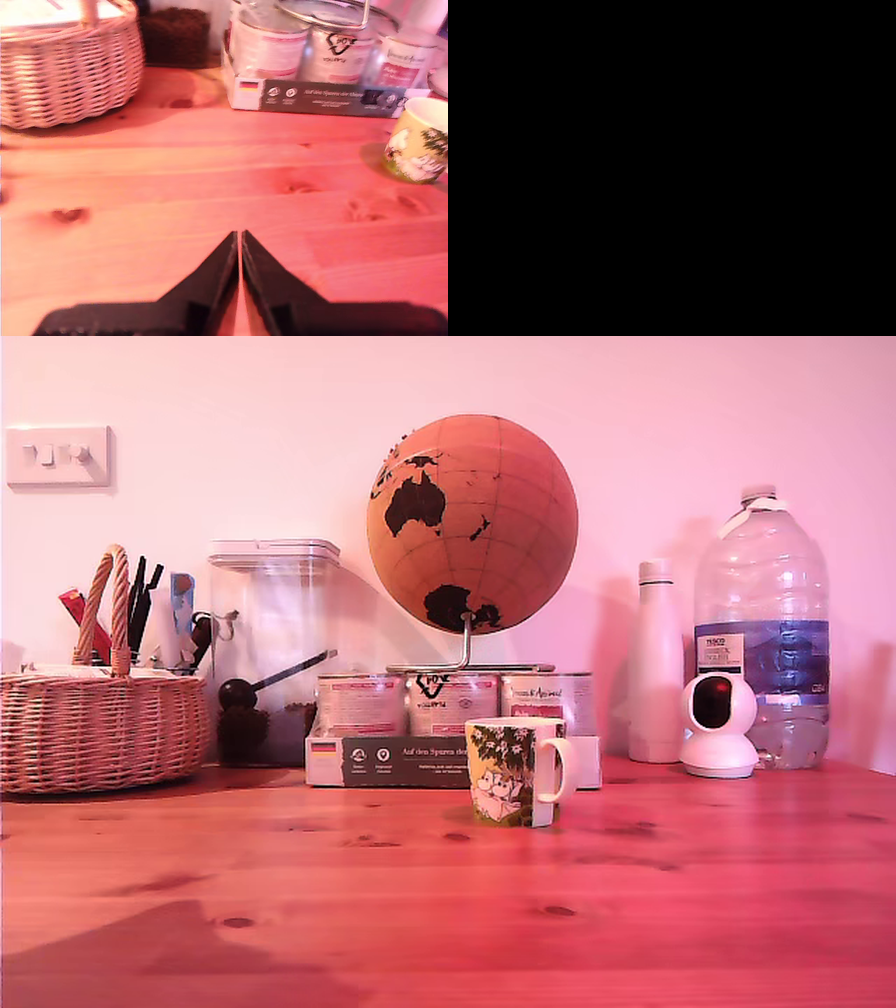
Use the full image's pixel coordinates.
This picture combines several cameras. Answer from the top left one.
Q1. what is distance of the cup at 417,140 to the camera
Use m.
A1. around 0.365m

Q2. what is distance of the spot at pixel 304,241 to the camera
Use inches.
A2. around 12.1in

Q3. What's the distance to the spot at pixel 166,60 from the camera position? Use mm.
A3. around 566mm

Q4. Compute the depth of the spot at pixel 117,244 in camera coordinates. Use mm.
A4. around 279mm

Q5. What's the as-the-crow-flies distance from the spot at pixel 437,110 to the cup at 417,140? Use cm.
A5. around 7.4cm

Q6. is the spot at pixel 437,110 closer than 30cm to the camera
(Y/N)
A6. N

